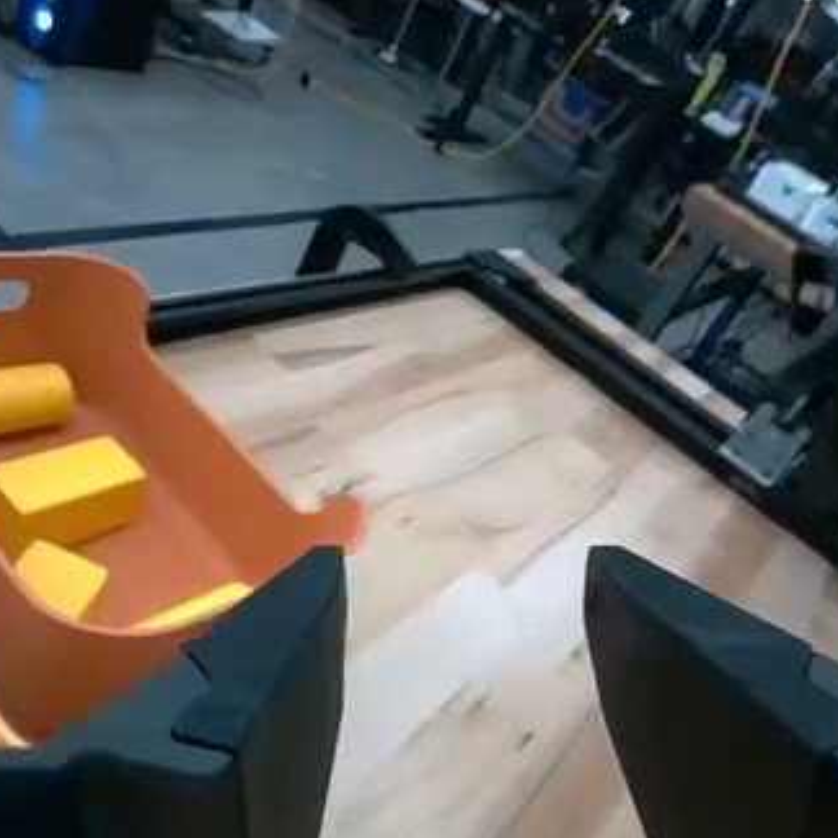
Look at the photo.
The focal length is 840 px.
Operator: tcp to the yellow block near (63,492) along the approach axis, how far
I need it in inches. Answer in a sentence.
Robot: Projected onto the approach axis, the distance from the fingertips to the yellow block near (63,492) comes to 8.5 inches.
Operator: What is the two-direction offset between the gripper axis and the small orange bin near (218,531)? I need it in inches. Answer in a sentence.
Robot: Aligning the claw with the small orange bin near (218,531) in gripper coordinates takes 3.5 inches to the left and 4.4 inches down.
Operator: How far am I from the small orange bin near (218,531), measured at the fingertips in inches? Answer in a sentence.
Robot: Distance from the claw tips to the small orange bin near (218,531) is estimated at 11.6 inches.
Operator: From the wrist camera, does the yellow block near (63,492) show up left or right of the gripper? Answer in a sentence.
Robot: To reach the yellow block near (63,492), the hand has to go left.
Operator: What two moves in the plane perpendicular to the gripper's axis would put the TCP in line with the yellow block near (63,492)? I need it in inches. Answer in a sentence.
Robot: Aligning the claw with the yellow block near (63,492) in the gripper frame takes 5.6 inches to the left and 3.0 inches down.
